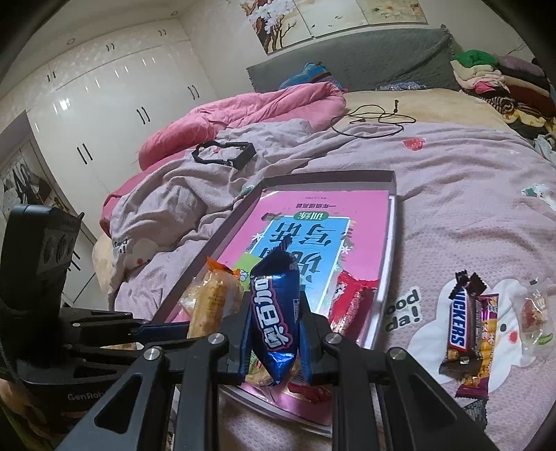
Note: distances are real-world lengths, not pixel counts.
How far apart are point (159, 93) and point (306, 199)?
2.601 metres

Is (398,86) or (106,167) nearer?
(398,86)

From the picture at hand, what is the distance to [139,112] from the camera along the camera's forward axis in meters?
1.626

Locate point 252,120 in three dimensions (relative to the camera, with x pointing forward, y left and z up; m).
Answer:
(0.771, 0.094, 0.500)

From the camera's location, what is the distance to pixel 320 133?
0.530 meters

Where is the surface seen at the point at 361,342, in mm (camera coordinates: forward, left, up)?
(145, -67, -79)

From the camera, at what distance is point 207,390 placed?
0.052 metres

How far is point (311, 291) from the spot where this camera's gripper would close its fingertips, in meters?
0.080

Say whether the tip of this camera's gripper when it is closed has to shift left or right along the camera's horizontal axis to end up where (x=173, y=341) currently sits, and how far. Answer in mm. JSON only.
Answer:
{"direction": "left", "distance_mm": 69}

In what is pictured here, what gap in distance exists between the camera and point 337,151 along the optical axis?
42.4 cm

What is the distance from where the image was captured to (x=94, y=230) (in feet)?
4.873

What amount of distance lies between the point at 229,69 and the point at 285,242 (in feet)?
9.496

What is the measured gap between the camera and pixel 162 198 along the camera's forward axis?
38.5 centimetres

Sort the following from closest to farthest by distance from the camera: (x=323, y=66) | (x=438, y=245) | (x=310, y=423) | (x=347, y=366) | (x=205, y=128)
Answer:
1. (x=347, y=366)
2. (x=310, y=423)
3. (x=438, y=245)
4. (x=205, y=128)
5. (x=323, y=66)

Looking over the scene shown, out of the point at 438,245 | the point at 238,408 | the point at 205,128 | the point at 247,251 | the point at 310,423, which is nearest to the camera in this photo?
the point at 310,423

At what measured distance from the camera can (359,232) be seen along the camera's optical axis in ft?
0.759

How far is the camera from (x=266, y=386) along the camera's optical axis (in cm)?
14.5

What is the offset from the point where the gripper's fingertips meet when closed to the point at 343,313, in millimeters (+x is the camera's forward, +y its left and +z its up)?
(15, -49, -15)

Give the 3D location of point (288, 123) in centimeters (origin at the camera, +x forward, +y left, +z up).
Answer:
(59.6, -4.1, 37.6)

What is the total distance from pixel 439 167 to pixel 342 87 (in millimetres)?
1836

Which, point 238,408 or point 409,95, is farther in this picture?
point 409,95

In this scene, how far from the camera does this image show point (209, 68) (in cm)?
208.2

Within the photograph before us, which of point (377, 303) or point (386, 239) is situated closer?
point (377, 303)

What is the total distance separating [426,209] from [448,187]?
0.070 metres

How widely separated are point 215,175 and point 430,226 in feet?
1.303

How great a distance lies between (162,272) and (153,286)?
0.095 ft

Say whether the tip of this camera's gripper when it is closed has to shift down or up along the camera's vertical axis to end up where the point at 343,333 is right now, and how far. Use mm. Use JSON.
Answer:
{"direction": "down", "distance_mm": 27}
